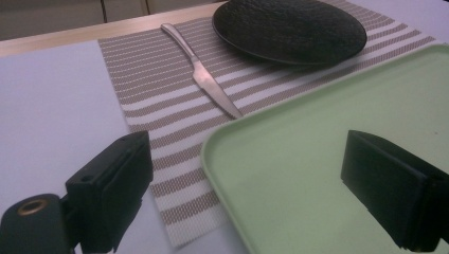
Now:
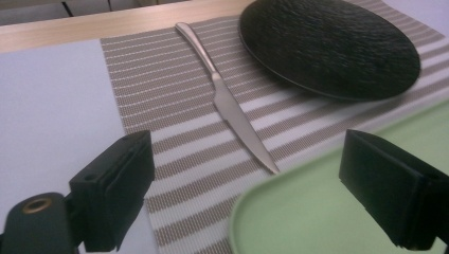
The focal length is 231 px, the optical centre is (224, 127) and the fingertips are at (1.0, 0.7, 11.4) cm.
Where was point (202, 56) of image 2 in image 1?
[183, 46]
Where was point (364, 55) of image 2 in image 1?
[322, 36]
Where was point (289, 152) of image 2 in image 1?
[255, 108]
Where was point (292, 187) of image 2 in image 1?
[256, 130]
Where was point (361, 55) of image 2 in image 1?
[319, 36]
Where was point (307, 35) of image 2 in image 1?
[273, 25]
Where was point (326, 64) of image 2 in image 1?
[289, 44]
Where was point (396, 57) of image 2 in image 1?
[348, 35]
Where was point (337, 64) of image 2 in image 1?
[298, 44]
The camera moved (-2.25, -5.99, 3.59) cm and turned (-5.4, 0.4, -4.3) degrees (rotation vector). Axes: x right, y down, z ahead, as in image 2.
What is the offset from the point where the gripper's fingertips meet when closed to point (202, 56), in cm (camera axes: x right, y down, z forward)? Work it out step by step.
In image 1: (183, 46)
Lens distortion: small
Without the rotation = (183, 46) rotated by (5.4, -0.4, 4.3) degrees = (187, 17)
Parallax in y = 17 - 56 = -39 px
Pixels from centre = 17 - 127 = -110 px
Depth = (focal length * move down - pixels from centre * move ahead) / parallax = (231 * (-5.99) - (-110) * 3.59) / (-39) = (-1383.69 - (-394.9)) / (-39) = -988.79 / (-39) = 25.4 cm
Right of the camera = (x - centre x) * depth / focal length = (202 - 224) * 25.4 / 231 = -2.4 cm
Down from the camera = (y - centre y) * depth / focal length = (56 - 127) * 25.4 / 231 = -7.8 cm
Offset = (right, down, depth) - fingertips = (-2.4, -7.8, 25.4) - (1.0, 0.7, 11.4) = (-3.4, -8.5, 14.0) cm
Is that point where the fingertips would close? no
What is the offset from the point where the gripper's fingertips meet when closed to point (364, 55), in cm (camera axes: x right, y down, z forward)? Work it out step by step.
In image 1: (322, 36)
Lens distortion: small
Without the rotation = (322, 36) rotated by (5.4, -0.4, 4.3) degrees = (332, 18)
Parallax in y = 18 - 55 = -37 px
Pixels from centre = 18 - 127 = -109 px
Depth = (focal length * move down - pixels from centre * move ahead) / parallax = (231 * (-5.99) - (-109) * 3.59) / (-37) = (-1383.69 - (-391.31)) / (-37) = -992.38 / (-37) = 26.8 cm
Right of the camera ≈ 16.5 cm
Down from the camera ≈ -8.4 cm
Offset = (right, down, depth) - fingertips = (16.5, -8.4, 26.8) - (1.0, 0.7, 11.4) = (15.5, -9.1, 15.4) cm
Is that point where the fingertips would close? no
